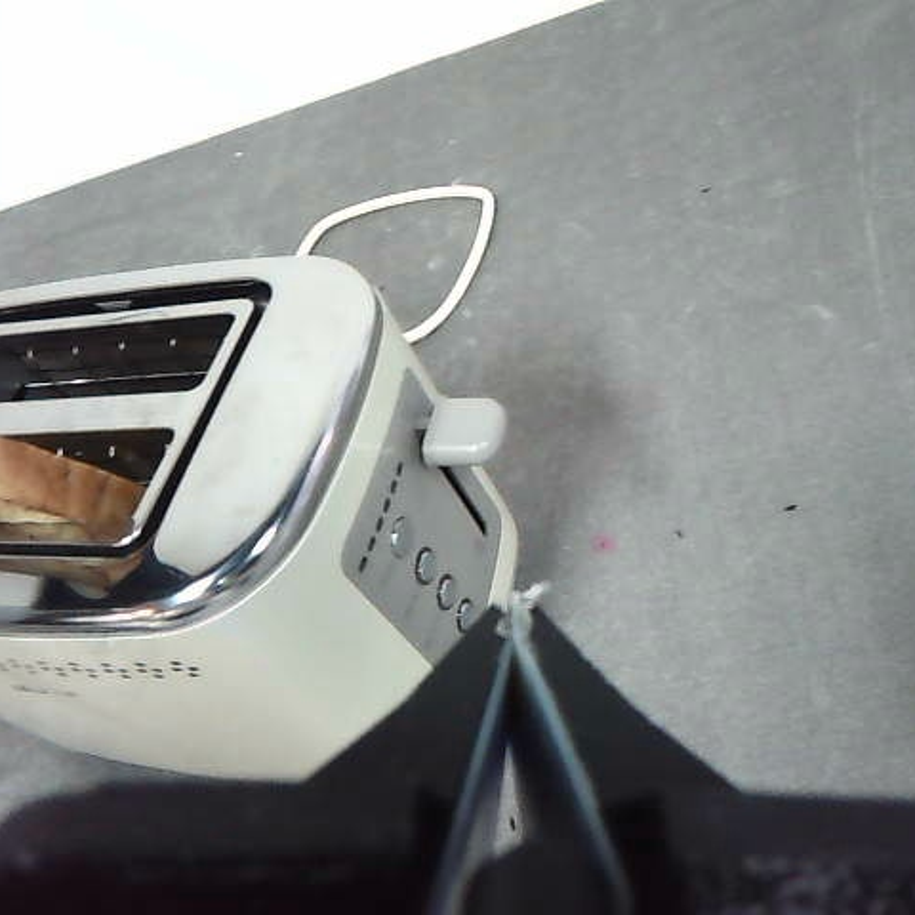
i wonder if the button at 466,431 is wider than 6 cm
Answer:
No
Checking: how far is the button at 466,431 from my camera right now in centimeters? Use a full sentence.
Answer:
Judging by eye, the button at 466,431 is 31.0 cm from the camera.
